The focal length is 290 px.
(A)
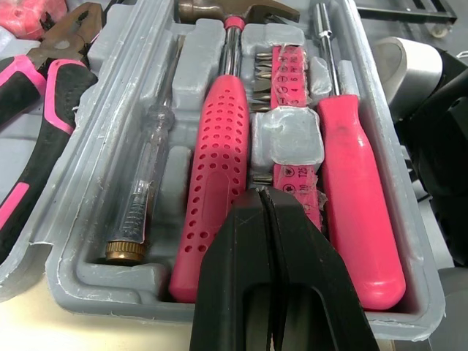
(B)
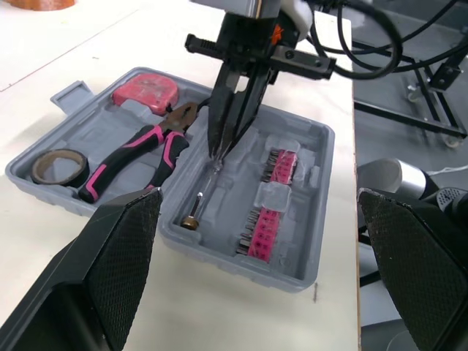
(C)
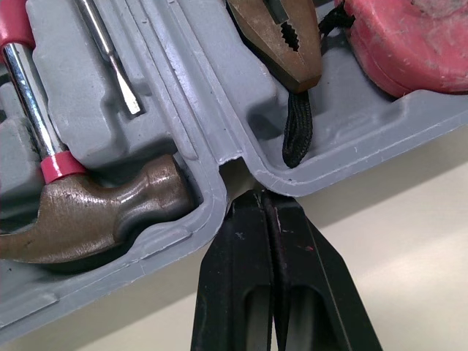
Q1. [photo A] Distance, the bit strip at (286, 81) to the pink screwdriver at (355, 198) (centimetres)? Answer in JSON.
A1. {"result_cm": 6.5}

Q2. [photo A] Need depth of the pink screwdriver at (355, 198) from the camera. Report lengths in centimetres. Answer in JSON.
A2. {"result_cm": 9.8}

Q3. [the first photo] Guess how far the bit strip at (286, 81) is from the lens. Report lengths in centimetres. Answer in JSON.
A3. {"result_cm": 13.3}

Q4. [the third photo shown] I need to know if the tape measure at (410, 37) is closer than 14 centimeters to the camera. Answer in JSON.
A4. {"result": true}

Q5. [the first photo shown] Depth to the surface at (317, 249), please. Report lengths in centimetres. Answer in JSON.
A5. {"result_cm": 6.3}

